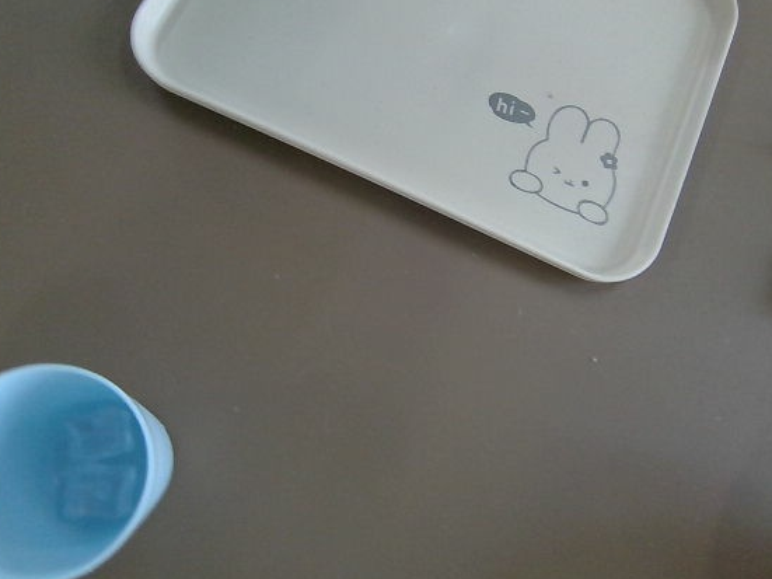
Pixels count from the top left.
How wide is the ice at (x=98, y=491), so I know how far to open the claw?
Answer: 0.031 metres.
